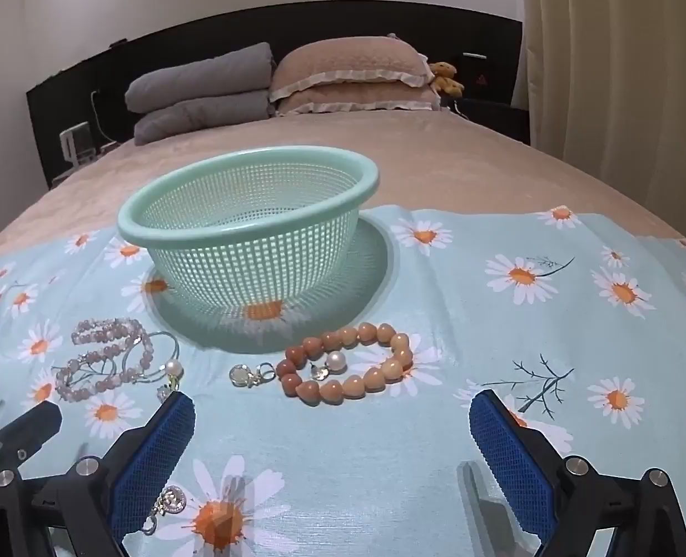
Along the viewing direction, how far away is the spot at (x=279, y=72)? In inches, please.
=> 48.3
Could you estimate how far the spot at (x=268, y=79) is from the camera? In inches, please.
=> 46.9
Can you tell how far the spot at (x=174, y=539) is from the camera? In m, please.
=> 0.102
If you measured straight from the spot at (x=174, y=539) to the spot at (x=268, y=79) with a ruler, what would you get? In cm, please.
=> 144.2
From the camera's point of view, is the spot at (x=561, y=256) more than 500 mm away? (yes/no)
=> no
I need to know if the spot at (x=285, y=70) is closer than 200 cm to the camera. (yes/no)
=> yes
